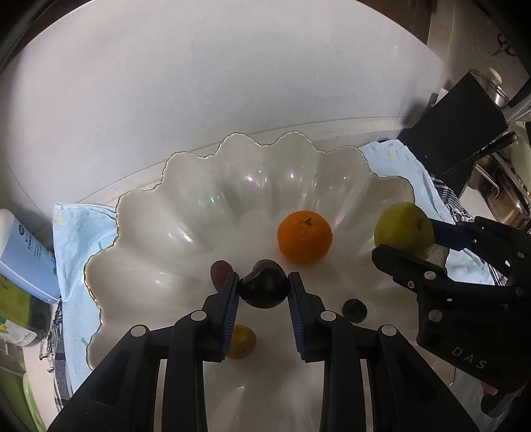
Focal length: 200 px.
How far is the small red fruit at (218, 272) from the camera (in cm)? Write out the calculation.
Actual size ≈ 2.1 cm
Opposite edges: (213, 283), (226, 261)
Size in pixels = √((226 − 213)² + (283 − 261)²) = 26 px
Depth = focal length × actual size / size in pixels = 200 × 2.1 / 26 = 16.2 cm
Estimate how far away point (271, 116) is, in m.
0.206
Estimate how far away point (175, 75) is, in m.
0.125
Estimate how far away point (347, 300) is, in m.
0.146
